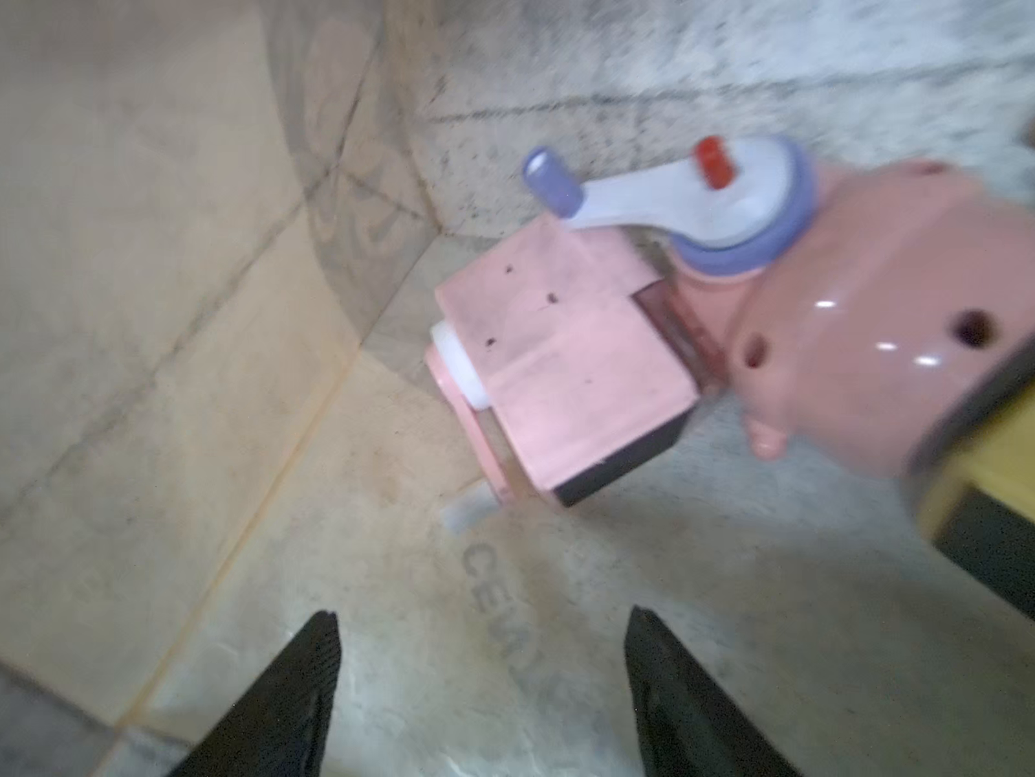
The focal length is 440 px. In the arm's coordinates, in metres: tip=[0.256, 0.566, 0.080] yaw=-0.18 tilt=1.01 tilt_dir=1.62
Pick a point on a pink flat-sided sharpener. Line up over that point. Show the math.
Pink flat-sided sharpener: pixel (561, 357)
Going straight down, the gripper lands at: (542, 637)
Error right in the image ≈ 0.021 m
Error up in the image ≈ 0.066 m
Image right, in the arm's axes = (cos(yaw), sin(yaw)) = (cos(-0.18), sin(-0.18)) = (0.984, -0.179)
Image up, in the arm's axes = (-sin(yaw), cos(yaw)) = (0.179, 0.984)
Move = error right × image right + error up × image up = 0.021 × (0.984, -0.179) + 0.066 × (0.179, 0.984) = (0.032, 0.061) m
Target = tip + move = (0.256, 0.566) + (0.032, 0.061) = (0.288, 0.627) m
Distance to move = √(0.032² + 0.061²) = 0.069 m
Lined up before moving (within 0.02 m)? 0.069 ≥ 0.02, so no
